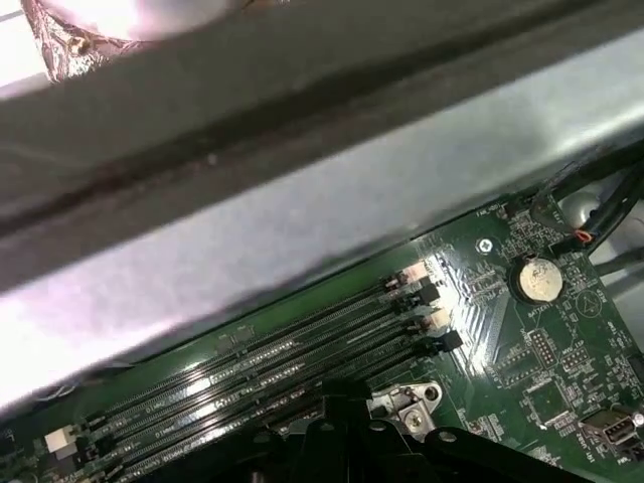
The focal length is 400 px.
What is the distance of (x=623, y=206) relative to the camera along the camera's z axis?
0.199 meters

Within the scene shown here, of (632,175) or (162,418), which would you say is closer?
(162,418)

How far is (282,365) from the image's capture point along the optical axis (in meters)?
0.169

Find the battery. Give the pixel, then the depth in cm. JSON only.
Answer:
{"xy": [536, 280], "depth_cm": 17.7}

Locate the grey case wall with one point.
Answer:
[302, 230]

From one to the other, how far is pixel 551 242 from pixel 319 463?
15.5cm

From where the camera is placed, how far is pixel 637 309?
0.652ft

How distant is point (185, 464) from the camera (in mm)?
93

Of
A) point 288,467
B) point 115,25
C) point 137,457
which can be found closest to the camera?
point 288,467

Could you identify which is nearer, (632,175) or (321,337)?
(321,337)

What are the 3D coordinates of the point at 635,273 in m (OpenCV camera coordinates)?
(0.162, 0.014, 0.204)

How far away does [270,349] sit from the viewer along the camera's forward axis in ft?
0.558

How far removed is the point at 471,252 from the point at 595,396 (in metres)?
0.084

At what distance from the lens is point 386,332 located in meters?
0.173

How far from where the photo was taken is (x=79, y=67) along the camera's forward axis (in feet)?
0.680

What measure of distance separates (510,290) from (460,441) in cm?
9.9

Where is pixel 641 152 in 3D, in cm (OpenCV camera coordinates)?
(17.0, -5.0, 21.0)

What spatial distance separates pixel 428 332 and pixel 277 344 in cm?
6.4

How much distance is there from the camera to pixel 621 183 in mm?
205
